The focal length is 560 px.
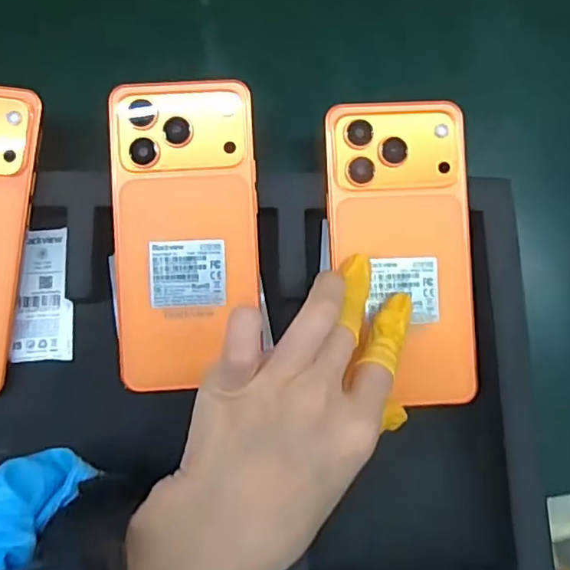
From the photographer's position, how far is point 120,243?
0.298 metres

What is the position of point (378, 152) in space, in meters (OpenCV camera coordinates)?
(0.050, -0.075, 0.302)

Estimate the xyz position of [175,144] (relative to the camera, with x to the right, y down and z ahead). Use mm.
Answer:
(-59, -77, 290)

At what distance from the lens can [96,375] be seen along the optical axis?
1.047 feet

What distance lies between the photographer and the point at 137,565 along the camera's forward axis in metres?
0.232

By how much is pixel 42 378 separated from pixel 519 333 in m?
0.260

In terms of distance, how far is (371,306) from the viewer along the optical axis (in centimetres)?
31.3

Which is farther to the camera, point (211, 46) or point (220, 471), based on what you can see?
point (211, 46)

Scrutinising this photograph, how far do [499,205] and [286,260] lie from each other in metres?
0.124

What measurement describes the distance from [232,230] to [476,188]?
0.461 feet

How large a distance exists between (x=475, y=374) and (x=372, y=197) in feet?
0.357

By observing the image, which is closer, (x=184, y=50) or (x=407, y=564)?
(x=407, y=564)

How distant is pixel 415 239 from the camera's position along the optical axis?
312 mm

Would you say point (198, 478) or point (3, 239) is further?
point (3, 239)

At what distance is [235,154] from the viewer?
0.971 feet

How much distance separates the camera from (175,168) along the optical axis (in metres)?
0.294

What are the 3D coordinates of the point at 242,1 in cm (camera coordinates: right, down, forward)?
(-2.9, -19.1, 35.0)

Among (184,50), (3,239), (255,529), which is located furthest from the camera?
(184,50)

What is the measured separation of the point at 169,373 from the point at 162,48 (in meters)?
0.207

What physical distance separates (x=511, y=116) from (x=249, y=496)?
11.40 inches

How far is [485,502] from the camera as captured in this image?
310 millimetres

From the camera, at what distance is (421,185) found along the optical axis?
307 mm

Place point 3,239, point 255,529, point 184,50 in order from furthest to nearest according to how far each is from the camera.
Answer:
1. point 184,50
2. point 3,239
3. point 255,529
